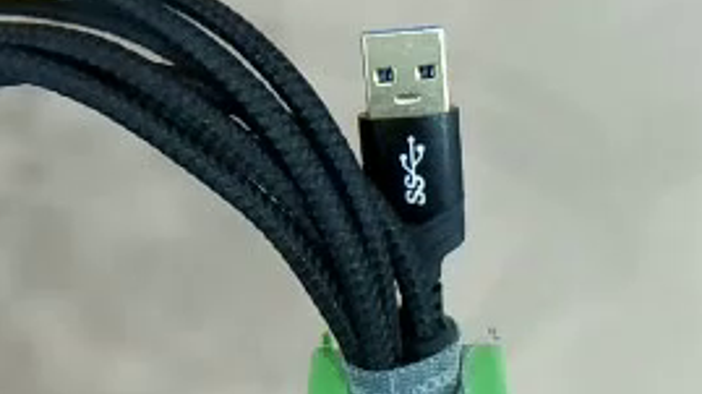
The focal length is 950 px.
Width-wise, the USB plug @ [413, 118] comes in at 0.014m.
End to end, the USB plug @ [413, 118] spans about 0.031m.
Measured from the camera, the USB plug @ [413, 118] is 0.130m away.
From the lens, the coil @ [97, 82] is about 0.123m away.
